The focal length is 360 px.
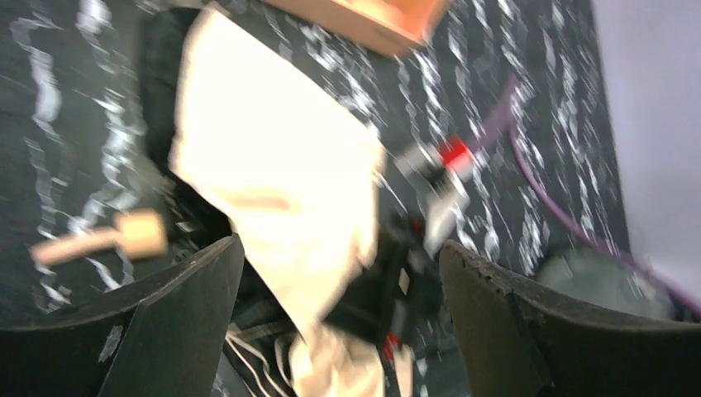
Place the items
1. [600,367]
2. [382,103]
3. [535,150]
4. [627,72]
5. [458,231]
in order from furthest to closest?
[627,72]
[535,150]
[458,231]
[382,103]
[600,367]

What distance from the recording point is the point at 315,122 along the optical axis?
0.776 feet

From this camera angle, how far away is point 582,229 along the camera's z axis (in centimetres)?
53.8

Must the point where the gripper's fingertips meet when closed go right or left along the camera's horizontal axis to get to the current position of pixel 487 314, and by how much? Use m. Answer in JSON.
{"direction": "right", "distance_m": 0.042}

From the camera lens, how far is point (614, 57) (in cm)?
60.1

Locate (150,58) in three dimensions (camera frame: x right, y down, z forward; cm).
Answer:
(-15.2, -11.3, 27.8)

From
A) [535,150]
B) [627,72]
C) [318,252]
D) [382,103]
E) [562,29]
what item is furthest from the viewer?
[627,72]

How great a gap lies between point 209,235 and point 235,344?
0.293 ft

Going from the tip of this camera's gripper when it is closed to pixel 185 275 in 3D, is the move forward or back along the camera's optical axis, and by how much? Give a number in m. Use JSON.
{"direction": "back", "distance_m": 0.049}

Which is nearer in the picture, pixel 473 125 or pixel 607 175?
pixel 473 125

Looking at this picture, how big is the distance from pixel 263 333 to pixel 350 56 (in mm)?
275

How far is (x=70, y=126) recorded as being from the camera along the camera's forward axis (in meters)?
0.251

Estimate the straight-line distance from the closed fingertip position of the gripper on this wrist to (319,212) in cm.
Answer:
8.3

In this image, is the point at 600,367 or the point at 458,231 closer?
the point at 600,367

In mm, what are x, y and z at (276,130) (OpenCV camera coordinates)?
(-42, -45, 222)

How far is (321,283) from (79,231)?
175 mm

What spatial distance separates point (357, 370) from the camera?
0.300m

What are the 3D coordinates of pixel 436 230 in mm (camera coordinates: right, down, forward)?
(65, 20, 249)

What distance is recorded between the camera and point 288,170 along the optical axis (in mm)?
221

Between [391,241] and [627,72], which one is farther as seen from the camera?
[627,72]

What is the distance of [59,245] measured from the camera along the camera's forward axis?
240 mm

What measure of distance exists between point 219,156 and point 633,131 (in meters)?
0.687

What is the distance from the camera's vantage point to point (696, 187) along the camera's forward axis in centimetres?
53.9

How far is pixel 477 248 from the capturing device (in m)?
0.431

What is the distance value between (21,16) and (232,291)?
0.858ft

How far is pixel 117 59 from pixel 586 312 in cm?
32.2

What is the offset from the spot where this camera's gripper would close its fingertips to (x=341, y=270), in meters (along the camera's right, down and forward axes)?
(0.001, 0.031, 0.103)
